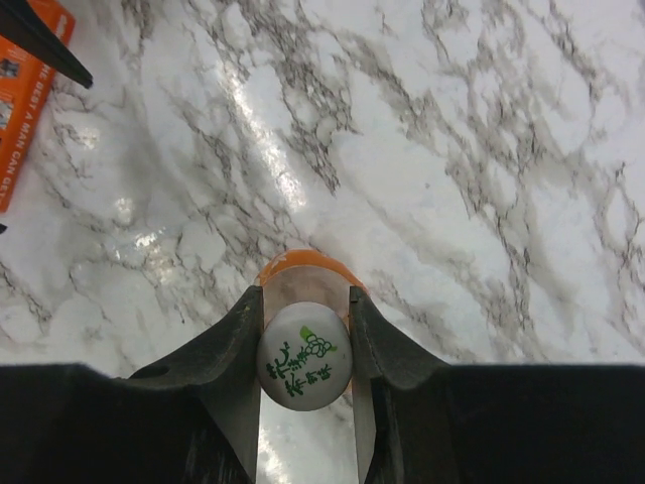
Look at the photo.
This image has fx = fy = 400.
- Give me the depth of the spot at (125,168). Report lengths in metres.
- 0.33 metres
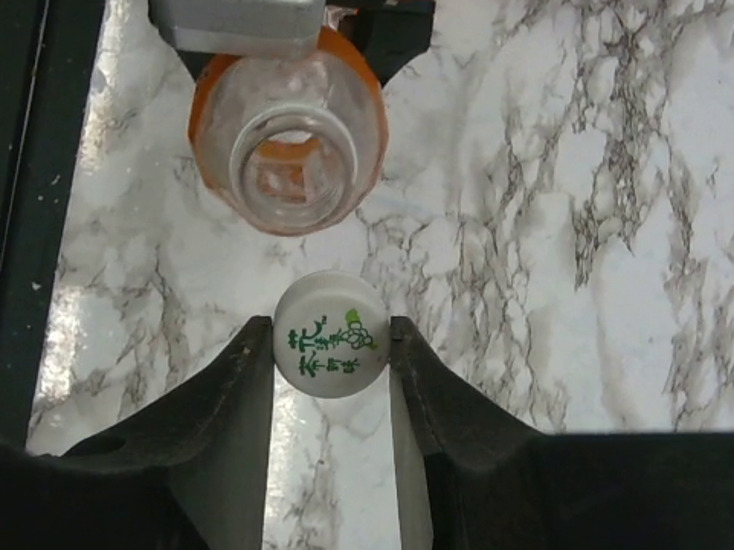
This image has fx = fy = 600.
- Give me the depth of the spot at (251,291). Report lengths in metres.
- 0.42 metres
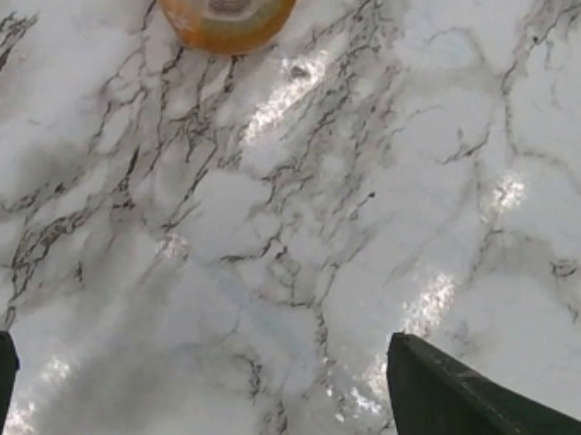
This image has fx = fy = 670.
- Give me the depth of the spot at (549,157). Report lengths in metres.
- 0.33 metres
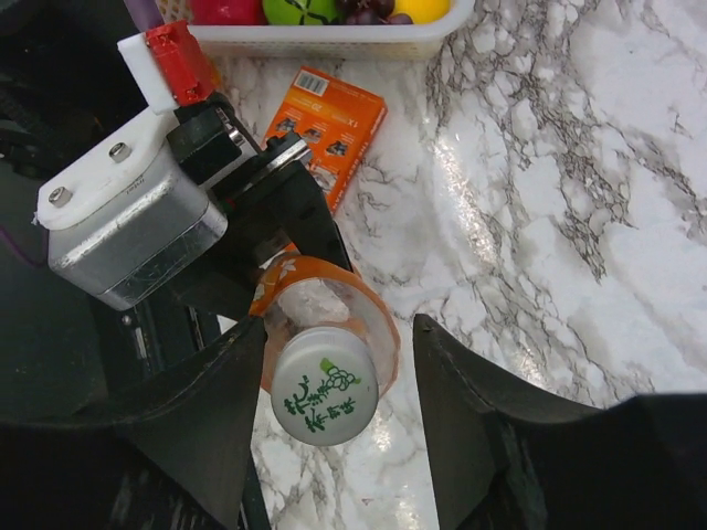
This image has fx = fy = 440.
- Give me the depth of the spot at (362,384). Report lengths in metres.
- 0.11 metres
